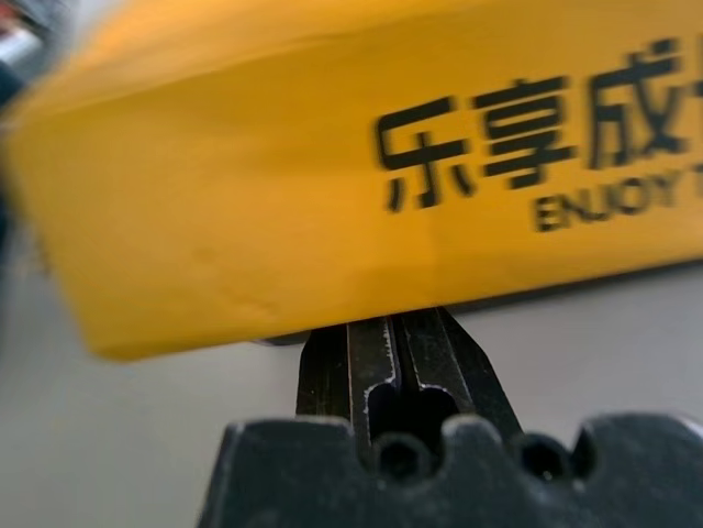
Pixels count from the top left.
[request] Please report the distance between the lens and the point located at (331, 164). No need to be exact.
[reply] The camera is separated from the point located at (331, 164) by 6 cm.
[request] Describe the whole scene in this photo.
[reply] A large yellow object with black Chinese characters and the word "ENJOY" fills the upper part of the view. Dark gripper jaws reach up toward it from the bottom edge. Behind them is a plain, pale grey surface, with a blurry dark area at the top left.
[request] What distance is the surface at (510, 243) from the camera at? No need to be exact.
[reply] The distance from the camera to the surface at (510, 243) comes out to 6 cm.
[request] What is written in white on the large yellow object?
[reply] The writing is black, not white; it includes "ENJOY".
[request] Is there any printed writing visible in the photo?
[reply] Yes, there is printed writing in view.
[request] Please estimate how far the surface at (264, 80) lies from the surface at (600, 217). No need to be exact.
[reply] The surface at (264, 80) and the surface at (600, 217) sit about 5 cm from each other.
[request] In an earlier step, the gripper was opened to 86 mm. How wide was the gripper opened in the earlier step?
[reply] 86 mm
